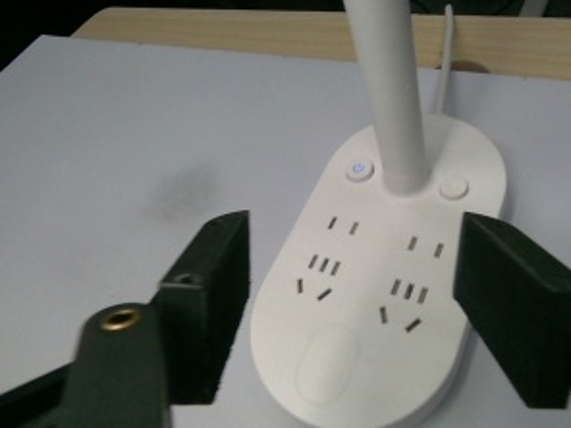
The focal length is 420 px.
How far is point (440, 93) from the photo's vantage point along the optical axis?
276mm

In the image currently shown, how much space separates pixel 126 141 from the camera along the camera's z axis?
1.243ft

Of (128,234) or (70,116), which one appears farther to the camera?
(70,116)

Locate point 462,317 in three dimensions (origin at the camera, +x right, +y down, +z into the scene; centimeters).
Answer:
(7.4, 4.3, 17.2)

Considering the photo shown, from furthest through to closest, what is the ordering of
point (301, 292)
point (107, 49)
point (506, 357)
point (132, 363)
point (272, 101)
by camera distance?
point (107, 49) > point (272, 101) > point (301, 292) > point (506, 357) > point (132, 363)

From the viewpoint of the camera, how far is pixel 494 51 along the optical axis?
31.9cm

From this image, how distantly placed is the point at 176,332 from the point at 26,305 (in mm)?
290

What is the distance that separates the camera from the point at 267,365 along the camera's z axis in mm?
190

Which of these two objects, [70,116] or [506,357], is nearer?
[506,357]

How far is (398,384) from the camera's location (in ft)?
0.543

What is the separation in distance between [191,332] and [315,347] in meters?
0.124

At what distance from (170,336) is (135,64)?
1.457 ft

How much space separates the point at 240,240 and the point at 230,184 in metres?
0.215

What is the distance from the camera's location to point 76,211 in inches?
13.70

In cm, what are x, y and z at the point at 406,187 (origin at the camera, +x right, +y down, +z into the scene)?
(6.1, -1.3, 20.9)

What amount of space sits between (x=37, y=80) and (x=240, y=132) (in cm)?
33.3

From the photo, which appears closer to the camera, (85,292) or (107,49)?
(85,292)

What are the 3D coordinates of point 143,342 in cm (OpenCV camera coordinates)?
(-2.0, 1.8, 6.2)

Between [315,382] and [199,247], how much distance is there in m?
0.117

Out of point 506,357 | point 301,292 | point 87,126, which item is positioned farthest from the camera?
point 87,126

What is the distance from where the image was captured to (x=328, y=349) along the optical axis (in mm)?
183

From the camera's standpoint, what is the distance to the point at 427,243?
0.637ft

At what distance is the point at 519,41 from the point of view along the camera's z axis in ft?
1.034
